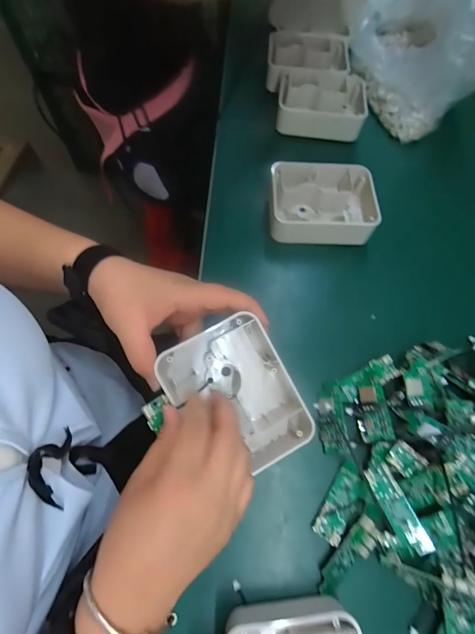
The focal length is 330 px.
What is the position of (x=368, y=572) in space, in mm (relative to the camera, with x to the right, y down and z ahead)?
(112, 218, 285)

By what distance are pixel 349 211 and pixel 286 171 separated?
0.096 metres

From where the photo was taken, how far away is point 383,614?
0.275 metres

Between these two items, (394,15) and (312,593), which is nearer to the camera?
(312,593)

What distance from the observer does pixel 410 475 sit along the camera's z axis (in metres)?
0.297

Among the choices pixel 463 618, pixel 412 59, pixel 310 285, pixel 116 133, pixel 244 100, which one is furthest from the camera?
pixel 116 133

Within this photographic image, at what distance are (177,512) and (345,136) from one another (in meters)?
0.515

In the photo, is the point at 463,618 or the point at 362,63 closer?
the point at 463,618

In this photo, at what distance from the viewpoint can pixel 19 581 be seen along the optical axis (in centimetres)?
20.0

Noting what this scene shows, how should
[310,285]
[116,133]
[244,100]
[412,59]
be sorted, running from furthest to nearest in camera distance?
[116,133], [244,100], [412,59], [310,285]

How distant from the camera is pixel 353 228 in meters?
0.392

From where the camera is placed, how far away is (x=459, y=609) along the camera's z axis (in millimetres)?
260

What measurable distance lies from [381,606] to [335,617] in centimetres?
6.6

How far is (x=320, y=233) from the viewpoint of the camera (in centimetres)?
40.3

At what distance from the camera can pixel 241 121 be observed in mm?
573

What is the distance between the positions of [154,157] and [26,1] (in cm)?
66.1

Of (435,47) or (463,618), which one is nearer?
(463,618)

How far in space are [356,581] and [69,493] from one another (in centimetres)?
24.6

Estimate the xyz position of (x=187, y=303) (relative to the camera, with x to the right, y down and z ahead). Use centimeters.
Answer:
(-4.4, -1.2, 29.0)

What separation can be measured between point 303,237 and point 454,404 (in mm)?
237

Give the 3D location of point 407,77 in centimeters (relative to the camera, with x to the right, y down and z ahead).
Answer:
(24.5, -34.6, 48.2)

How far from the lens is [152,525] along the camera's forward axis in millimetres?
208

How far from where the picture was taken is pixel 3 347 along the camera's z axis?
0.228 metres
